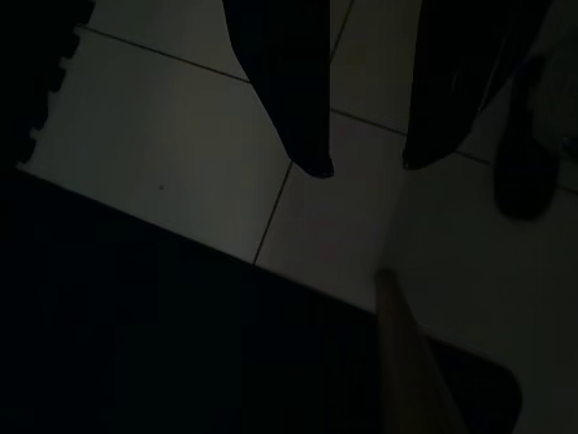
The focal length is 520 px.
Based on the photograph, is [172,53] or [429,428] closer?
[429,428]

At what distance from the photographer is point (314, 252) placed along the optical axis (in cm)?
68.1

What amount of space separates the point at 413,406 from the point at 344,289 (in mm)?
379

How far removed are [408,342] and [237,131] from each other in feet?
1.365

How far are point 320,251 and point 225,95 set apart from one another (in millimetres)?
250

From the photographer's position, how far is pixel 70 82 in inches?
30.70

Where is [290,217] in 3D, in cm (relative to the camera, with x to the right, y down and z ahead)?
(0.2, 0.1, 69.1)

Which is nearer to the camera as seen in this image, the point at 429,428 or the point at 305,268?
the point at 429,428

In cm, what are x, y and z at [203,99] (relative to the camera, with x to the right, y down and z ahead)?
(-11.8, -16.2, 72.8)

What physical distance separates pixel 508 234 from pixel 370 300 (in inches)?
7.51

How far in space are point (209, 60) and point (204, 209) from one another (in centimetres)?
20.7

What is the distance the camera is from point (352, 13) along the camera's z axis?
68.0 centimetres

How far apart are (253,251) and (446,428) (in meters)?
0.458

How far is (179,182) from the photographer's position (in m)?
0.730

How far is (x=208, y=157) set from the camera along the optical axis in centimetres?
72.2

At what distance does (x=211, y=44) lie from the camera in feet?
2.389

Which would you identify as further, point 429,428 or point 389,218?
point 389,218

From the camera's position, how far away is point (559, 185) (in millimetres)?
611

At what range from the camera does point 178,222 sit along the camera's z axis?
727 millimetres

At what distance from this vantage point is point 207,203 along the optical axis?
0.719 meters

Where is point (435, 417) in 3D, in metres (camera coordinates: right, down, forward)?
(0.080, 0.109, 0.274)
